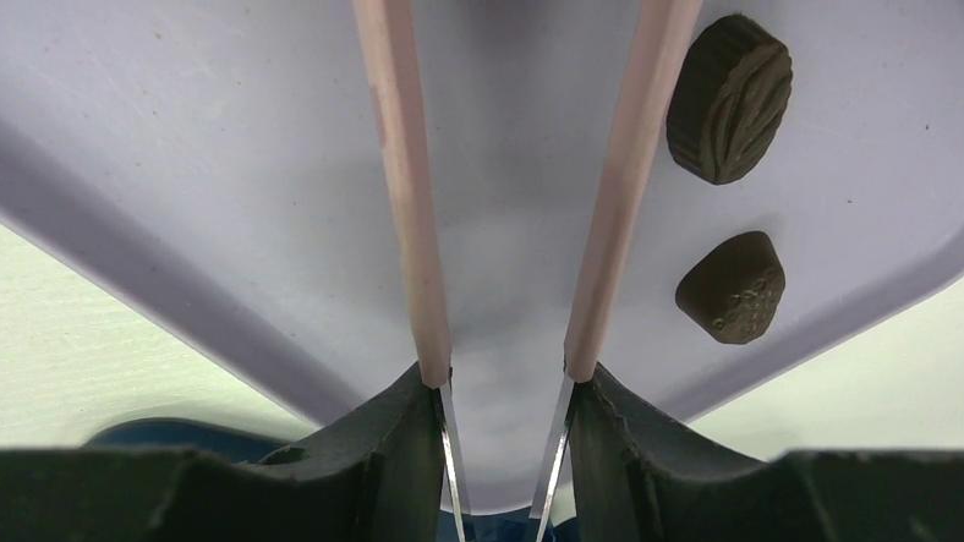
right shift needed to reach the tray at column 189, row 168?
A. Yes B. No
B
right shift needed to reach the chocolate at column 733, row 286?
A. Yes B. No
A
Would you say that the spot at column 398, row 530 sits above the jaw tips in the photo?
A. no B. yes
A
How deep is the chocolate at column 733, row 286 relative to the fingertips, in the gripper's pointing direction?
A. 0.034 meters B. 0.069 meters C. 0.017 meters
C
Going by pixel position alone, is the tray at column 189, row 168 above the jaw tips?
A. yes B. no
A
